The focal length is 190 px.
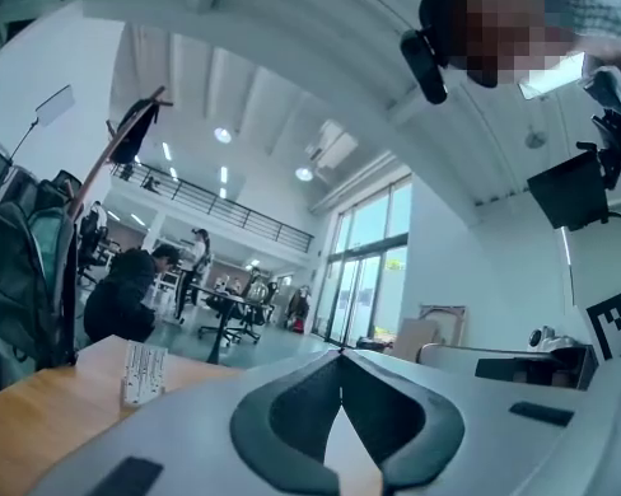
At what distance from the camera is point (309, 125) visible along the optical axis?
4.443 meters

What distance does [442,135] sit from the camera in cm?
150.6

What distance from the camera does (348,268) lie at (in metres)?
5.124

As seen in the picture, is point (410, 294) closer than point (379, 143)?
No

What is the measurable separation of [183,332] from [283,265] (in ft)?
13.749

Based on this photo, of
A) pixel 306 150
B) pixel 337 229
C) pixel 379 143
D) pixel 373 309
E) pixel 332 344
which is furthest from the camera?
pixel 337 229

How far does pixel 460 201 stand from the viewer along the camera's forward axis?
196.3cm

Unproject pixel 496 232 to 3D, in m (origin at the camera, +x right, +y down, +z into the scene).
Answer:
(2.470, -0.240, 1.892)

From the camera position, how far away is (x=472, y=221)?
2192 mm

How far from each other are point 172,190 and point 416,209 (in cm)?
657.6

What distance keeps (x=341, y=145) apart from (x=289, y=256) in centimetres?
366.1

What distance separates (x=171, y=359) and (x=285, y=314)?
5130 millimetres

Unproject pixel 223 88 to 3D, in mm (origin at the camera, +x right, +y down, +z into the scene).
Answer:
(-2204, -3848, 3808)

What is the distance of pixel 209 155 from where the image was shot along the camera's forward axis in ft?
17.095

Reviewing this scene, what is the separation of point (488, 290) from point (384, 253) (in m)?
2.449

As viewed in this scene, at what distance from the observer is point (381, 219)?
4.648 metres

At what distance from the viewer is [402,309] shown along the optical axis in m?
2.894

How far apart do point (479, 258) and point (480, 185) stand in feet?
3.268

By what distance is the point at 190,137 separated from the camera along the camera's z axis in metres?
4.897

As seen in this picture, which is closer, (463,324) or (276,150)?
(463,324)

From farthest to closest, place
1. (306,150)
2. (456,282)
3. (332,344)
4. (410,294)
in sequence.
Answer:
(306,150) > (332,344) > (410,294) > (456,282)

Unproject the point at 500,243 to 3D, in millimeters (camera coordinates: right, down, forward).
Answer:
(2445, -82, 1809)

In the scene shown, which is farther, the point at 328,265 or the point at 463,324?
the point at 328,265
